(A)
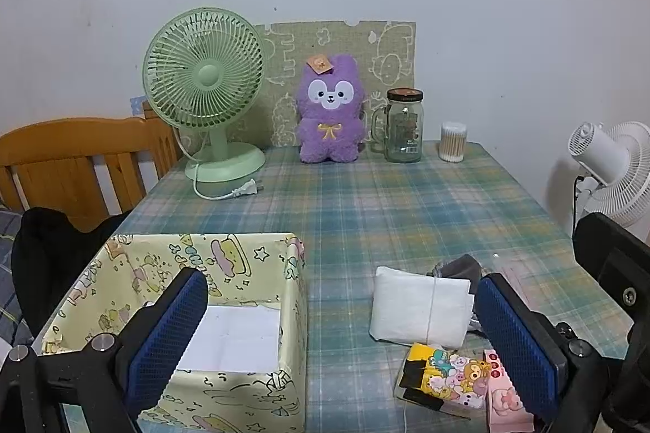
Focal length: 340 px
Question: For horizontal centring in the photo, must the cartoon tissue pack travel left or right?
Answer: left

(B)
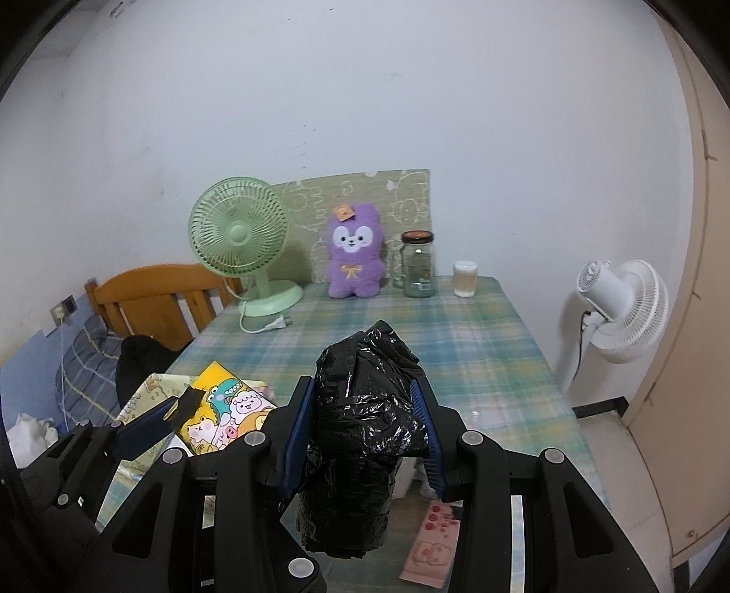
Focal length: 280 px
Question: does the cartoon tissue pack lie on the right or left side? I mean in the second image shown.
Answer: left

